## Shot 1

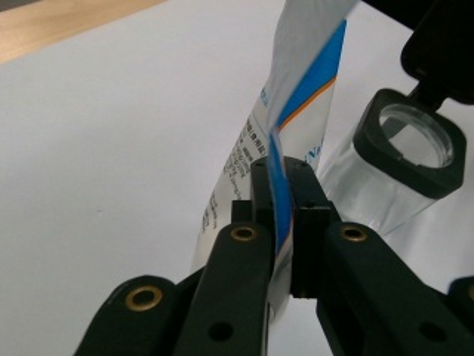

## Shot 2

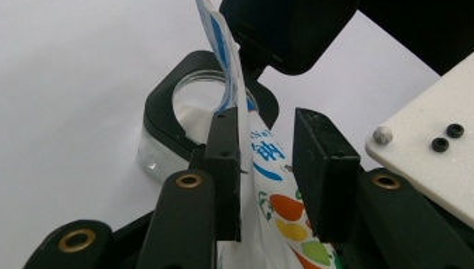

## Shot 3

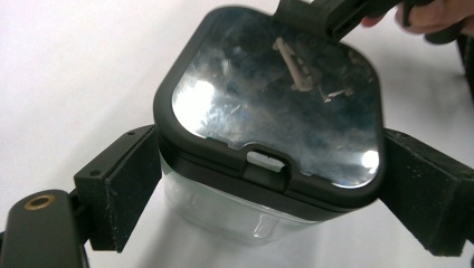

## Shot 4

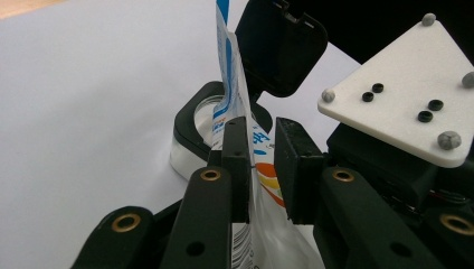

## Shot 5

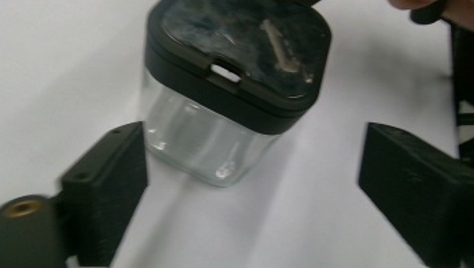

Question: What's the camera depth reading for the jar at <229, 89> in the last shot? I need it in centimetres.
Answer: 11.0

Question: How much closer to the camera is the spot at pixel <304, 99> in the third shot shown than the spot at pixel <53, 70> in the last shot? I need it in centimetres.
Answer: 9.9

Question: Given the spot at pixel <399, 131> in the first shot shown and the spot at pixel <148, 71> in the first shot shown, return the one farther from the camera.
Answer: spot at pixel <148, 71> in the first shot shown

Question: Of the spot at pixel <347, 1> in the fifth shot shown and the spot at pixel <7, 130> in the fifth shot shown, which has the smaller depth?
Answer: spot at pixel <7, 130> in the fifth shot shown

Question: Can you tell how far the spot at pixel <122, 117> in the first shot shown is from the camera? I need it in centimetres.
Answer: 27.1

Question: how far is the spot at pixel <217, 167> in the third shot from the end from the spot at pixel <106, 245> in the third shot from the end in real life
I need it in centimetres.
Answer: 3.9

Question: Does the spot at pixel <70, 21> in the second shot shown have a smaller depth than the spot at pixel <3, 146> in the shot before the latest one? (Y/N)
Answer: N

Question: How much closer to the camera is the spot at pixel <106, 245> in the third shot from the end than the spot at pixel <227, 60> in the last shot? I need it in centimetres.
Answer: 4.3

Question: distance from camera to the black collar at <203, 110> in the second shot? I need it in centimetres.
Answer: 19.2

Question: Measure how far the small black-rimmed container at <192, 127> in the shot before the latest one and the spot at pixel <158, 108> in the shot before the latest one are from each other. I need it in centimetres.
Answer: 11.5

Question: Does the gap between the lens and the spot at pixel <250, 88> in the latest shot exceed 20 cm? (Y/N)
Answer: N

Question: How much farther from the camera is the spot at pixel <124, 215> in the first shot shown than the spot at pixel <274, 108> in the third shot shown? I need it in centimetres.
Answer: 14.6

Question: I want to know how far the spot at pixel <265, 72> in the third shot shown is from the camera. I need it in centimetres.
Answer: 7.8

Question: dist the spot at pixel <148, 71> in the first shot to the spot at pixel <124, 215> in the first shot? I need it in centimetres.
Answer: 15.4

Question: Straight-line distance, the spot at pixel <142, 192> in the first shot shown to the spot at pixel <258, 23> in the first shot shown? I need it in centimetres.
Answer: 28.2

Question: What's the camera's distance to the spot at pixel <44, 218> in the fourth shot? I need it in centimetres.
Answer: 20.5

